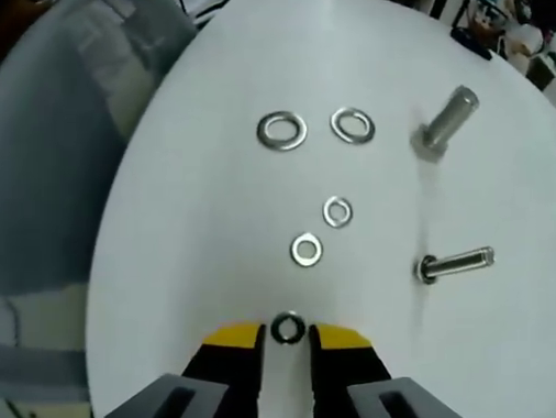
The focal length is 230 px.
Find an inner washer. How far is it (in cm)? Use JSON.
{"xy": [278, 144], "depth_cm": 15.5}
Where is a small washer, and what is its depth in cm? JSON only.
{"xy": [347, 111], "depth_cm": 16.5}
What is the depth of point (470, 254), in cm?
8.2
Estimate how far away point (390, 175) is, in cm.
14.9
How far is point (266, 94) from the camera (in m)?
0.172
